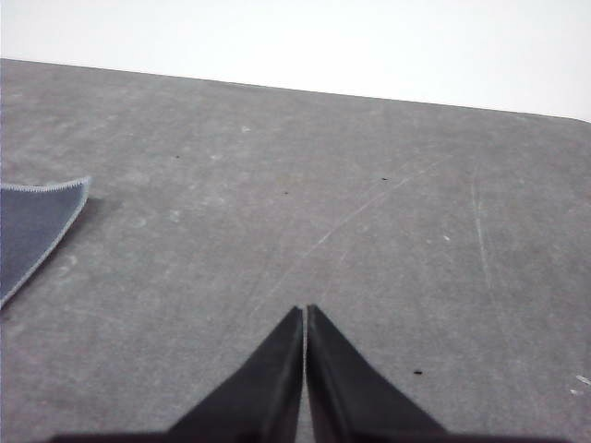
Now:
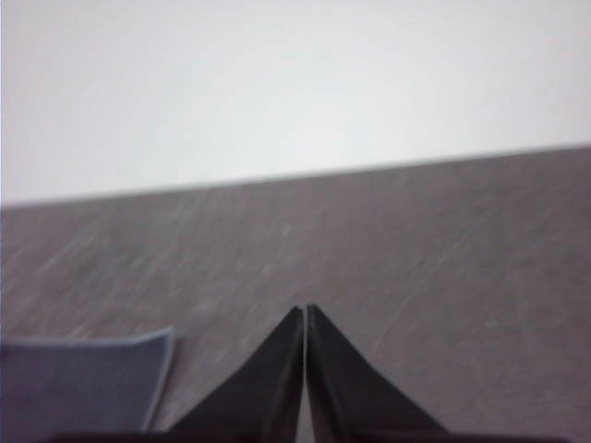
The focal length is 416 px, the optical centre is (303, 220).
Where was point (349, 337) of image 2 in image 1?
[294, 227]
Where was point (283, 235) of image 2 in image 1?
[240, 133]
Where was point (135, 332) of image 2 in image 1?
[45, 185]
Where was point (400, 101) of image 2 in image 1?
[391, 26]
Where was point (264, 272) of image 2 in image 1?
[211, 159]
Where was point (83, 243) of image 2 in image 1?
[6, 99]
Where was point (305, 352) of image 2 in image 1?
on the gripper
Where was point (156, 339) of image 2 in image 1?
[69, 195]
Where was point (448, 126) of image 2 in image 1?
[433, 67]
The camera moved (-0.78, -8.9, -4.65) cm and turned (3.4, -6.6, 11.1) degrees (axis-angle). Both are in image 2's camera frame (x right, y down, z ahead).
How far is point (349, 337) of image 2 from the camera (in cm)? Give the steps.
In image 1: (294, 227)
Lens distortion: small
Corrected for the turn = (294, 227) rotated by (-3.4, 6.6, -11.1) degrees = (346, 249)
Shift in y = 249 − 337 = -88 px
Pixels from centre = 249 − 220 = 29 px
Depth = (focal length × move down − pixels from centre × move ahead) ÷ shift = (416 × (-8.9) − 29 × (-4.65)) ÷ (-88) = (-3702.4 − (-134.85)) ÷ (-88) = -3567.55 ÷ (-88) = 40.5 cm
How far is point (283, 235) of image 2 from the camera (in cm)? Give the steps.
In image 1: (240, 133)
Lens distortion: small
Corrected for the turn = (240, 133) rotated by (-3.4, 6.6, -11.1) degrees = (276, 168)
Shift in y = 168 − 235 = -67 px
Pixels from centre = 168 − 220 = -52 px
Depth = (focal length × move down − pixels from centre × move ahead) ÷ shift = (416 × (-8.9) − (-52) × (-4.65)) ÷ (-67) = (-3702.4 − 241.8) ÷ (-67) = -3944.2 ÷ (-67) = 58.9 cm
